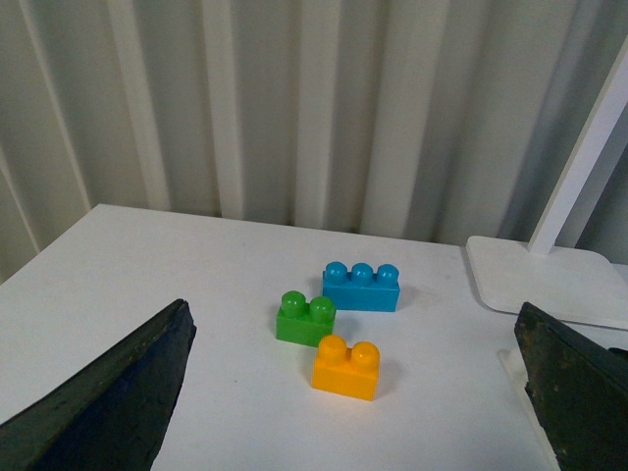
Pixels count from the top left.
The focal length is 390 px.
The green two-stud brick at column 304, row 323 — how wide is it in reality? 6.3 centimetres
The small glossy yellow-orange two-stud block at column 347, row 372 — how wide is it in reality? 6.3 centimetres
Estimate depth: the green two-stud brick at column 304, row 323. 43.5 centimetres
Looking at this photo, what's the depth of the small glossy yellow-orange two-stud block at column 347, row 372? 38.3 centimetres
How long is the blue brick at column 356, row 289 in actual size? 9.7 centimetres
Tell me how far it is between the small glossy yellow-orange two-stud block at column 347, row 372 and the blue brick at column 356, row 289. 12.8 centimetres
